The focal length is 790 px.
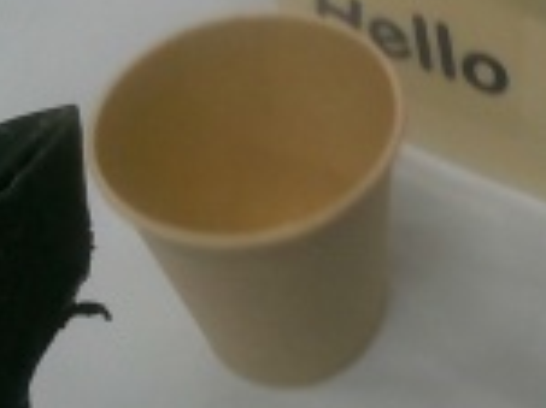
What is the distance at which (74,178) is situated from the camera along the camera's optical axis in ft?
0.300

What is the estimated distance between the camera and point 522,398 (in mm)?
211

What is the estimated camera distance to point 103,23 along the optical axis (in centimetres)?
34.6

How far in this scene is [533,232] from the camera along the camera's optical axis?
0.242 metres

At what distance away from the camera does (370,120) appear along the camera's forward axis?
201 millimetres

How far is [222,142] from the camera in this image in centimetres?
22.5

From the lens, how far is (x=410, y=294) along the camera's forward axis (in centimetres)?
23.6

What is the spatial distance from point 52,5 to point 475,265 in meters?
0.231

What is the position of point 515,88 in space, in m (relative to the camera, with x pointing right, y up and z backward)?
(0.069, 0.033, -0.218)

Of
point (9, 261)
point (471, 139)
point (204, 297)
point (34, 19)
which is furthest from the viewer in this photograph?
point (34, 19)

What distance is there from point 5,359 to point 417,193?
0.642 ft

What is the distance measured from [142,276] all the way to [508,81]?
0.128m

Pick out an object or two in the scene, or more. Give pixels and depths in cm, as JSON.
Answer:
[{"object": "paper cup", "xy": [251, 193], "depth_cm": 24.0}]

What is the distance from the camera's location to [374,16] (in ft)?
0.768

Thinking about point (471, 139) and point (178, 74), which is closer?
point (178, 74)

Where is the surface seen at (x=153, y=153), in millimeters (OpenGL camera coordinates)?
(-31, 14, -208)

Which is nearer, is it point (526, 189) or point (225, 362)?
point (225, 362)
